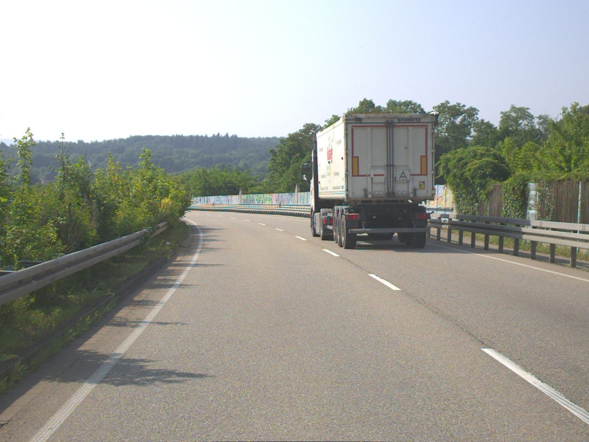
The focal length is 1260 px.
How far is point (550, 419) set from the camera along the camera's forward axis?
8827 mm

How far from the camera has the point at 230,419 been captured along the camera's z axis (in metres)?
8.73

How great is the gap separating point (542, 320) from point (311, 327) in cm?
288

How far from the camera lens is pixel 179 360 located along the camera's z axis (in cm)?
1196

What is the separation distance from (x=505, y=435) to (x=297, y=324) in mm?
6990

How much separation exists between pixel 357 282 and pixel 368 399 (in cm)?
1252

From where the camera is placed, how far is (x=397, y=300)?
18.3 metres

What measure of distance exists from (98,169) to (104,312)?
36.8ft

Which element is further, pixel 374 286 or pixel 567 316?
pixel 374 286

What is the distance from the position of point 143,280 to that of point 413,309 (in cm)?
577

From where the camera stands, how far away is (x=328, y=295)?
1892 centimetres

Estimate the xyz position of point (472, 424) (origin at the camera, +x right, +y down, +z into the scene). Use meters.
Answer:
(1.21, 1.37, 8.58)

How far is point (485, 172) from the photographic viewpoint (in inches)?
2020

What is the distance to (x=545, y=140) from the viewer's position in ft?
180

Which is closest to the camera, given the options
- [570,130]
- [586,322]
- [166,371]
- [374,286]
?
[166,371]

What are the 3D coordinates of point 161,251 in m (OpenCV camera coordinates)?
(-3.20, 0.71, 30.27)

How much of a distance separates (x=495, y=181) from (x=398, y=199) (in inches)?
669

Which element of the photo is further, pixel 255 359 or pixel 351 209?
pixel 351 209

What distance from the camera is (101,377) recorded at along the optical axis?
1079cm

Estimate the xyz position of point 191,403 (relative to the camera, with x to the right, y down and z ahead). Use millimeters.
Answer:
(-778, 1373, 9571)

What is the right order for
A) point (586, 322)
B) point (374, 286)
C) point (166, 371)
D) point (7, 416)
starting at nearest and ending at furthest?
point (7, 416) → point (166, 371) → point (586, 322) → point (374, 286)

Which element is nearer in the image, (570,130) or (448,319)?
(448,319)

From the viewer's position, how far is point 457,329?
47.4 feet
